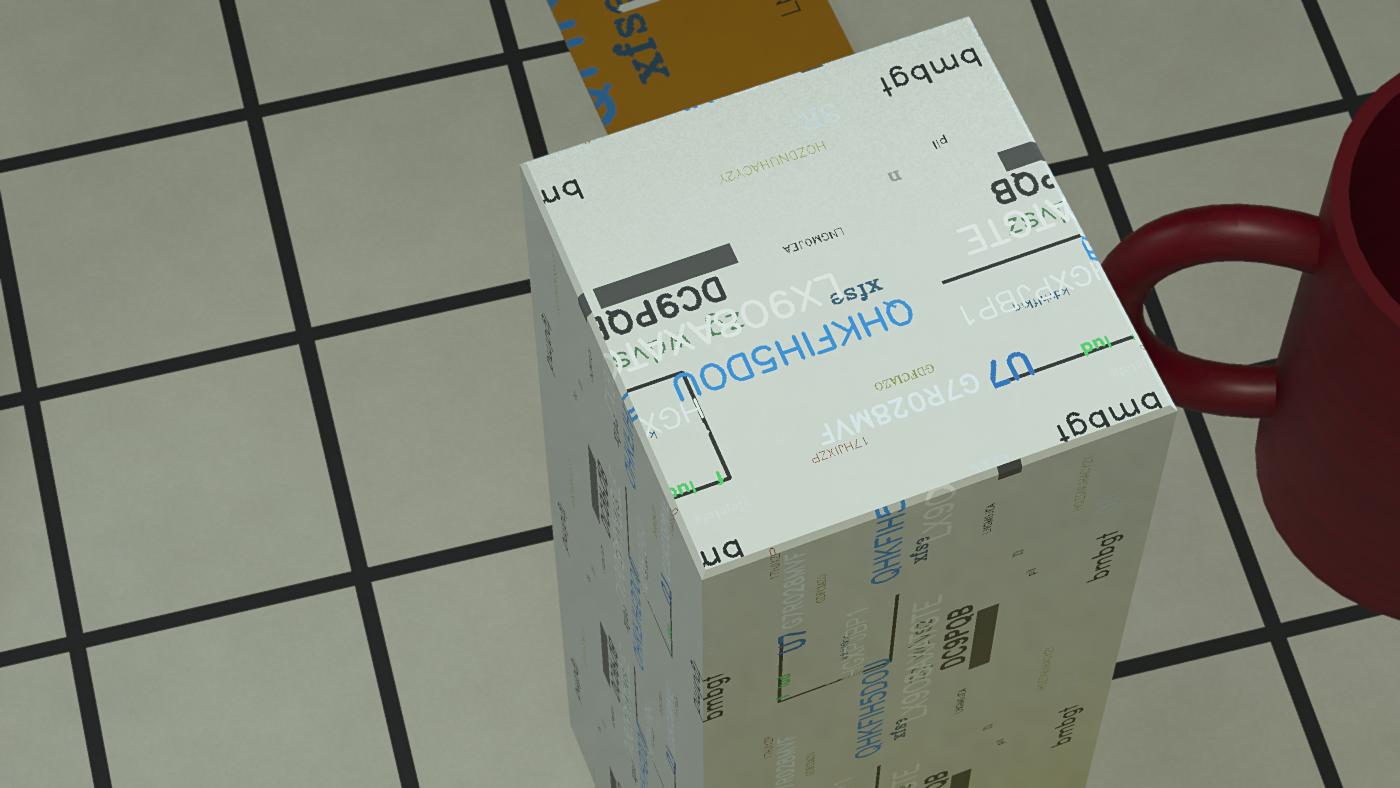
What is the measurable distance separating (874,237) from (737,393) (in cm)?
3.0

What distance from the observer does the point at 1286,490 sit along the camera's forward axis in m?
0.635

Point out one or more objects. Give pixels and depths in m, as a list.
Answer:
- box (837,436): 0.442 m

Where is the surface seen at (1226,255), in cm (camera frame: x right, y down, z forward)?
(9.1, -2.4, 58.8)

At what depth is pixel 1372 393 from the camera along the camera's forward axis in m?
0.583

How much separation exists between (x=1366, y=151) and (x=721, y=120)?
170 mm

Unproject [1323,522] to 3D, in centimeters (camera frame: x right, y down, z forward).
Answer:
(11.4, 2.4, 62.7)

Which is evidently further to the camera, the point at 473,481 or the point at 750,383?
the point at 473,481

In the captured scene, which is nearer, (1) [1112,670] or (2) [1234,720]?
(1) [1112,670]

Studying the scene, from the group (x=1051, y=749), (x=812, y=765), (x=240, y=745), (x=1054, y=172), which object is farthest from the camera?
(x=1054, y=172)

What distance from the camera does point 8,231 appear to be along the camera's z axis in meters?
0.681

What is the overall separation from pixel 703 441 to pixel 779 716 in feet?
0.184

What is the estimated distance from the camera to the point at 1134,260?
59.6 cm

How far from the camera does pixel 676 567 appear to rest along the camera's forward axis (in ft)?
1.473

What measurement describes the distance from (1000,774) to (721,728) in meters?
0.074

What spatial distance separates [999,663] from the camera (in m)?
0.495

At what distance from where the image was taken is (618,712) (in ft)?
1.822

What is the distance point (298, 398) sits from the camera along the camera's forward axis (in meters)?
0.662
